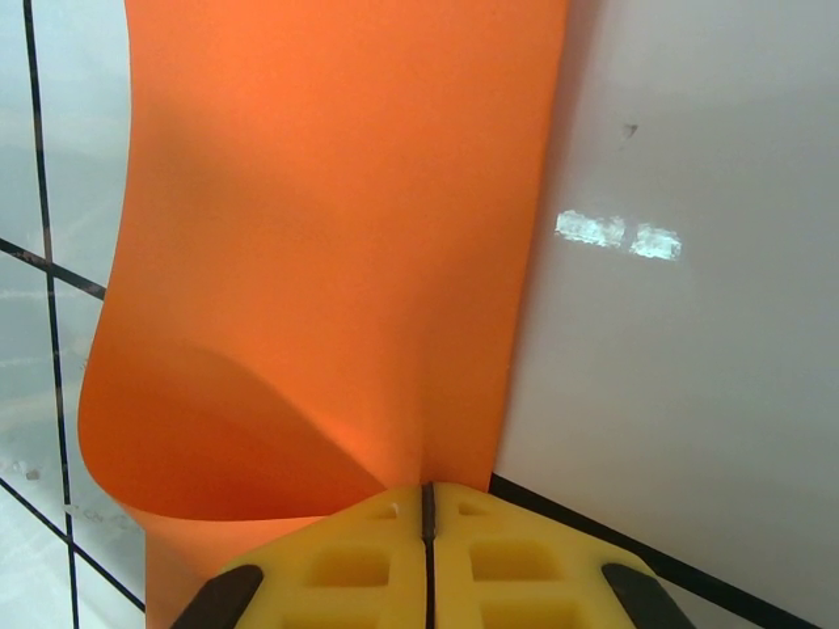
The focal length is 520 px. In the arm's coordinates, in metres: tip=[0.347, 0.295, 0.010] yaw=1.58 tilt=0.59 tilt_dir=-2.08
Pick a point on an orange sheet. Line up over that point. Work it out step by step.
Orange sheet: pixel (304, 343)
Spot straight below the gripper: (430, 511)
Error right in the picture ≈ -0.024 m
Error up in the picture ≈ 0.030 m
Picture right, in the arm's axes = (cos(yaw), sin(yaw)) = (cos(1.58), sin(1.58)) = (-0.009, 1.000)
Picture up, in the arm's axes = (-sin(yaw), cos(yaw)) = (-1.000, -0.009)
Move = error right * picture right + error up * picture up = -0.024 * (-0.009, 1.000) + 0.030 * (-1.000, -0.009) = (-0.030, -0.024) m
Goal = tip + move = (0.347, 0.295) + (-0.030, -0.024) = (0.317, 0.271) m
Length of the move = sqrt((-0.030)^2 + (-0.024)^2) = 0.038 m
Already lined up (within 0.02 m)? 0.038 >= 0.02, so no
